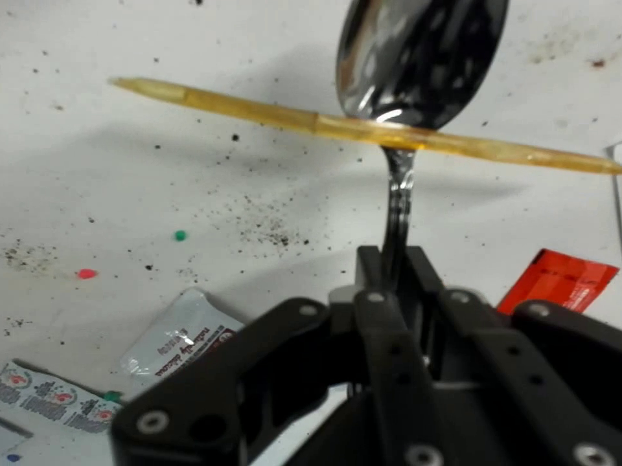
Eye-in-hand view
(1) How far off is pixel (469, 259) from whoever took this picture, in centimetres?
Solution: 22.6 centimetres.
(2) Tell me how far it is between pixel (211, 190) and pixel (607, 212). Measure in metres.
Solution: 0.175 metres.
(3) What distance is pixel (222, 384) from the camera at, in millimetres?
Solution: 93 millimetres.
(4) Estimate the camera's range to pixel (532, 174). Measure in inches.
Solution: 7.9 inches.
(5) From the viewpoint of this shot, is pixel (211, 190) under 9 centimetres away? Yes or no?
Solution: No.
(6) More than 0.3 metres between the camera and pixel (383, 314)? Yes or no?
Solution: No.
